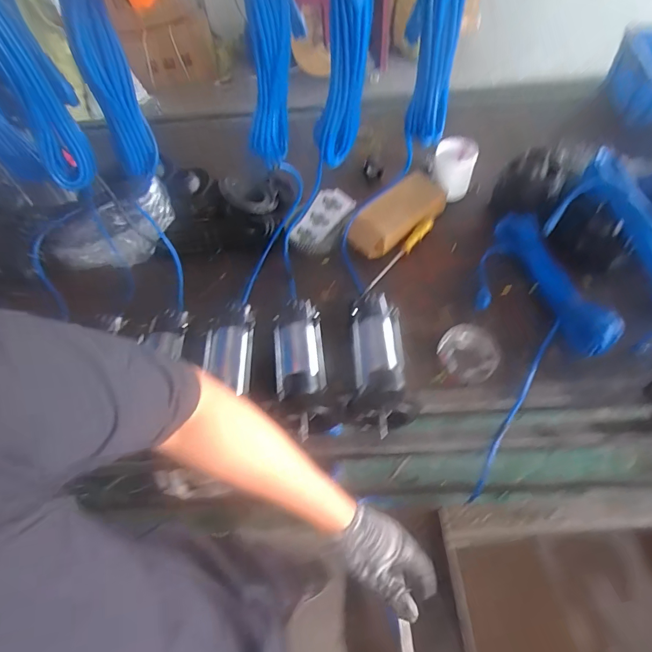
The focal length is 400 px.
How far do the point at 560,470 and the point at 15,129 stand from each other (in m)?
1.00

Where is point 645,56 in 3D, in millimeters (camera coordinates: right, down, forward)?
(840, -709, 1058)

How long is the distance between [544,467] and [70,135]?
2.911ft

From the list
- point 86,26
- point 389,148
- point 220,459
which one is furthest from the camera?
point 389,148

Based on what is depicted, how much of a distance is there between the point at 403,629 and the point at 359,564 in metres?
0.10

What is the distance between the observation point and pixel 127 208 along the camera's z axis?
0.84 meters

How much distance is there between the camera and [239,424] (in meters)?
0.42

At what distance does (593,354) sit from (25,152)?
1.01 m

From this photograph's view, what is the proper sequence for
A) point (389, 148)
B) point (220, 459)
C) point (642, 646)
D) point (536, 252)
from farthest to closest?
1. point (389, 148)
2. point (536, 252)
3. point (642, 646)
4. point (220, 459)

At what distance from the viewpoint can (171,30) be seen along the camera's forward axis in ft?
7.50

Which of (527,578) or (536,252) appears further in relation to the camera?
(536,252)

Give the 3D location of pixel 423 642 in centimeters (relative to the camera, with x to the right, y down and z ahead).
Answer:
(12.6, 40.8, 52.0)

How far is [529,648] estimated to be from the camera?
0.62 m

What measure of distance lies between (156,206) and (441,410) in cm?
72.9

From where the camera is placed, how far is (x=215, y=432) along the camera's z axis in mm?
408

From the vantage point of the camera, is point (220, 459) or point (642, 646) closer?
point (220, 459)

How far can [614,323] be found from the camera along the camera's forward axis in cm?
72.7

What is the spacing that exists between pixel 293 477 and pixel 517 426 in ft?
1.41

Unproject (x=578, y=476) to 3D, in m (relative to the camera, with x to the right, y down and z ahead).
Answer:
(0.401, 0.239, 0.639)

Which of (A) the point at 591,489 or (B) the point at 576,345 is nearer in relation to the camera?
(A) the point at 591,489

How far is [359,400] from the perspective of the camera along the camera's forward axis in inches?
25.18

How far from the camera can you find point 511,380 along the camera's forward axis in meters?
0.72

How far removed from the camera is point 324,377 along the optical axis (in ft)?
2.21
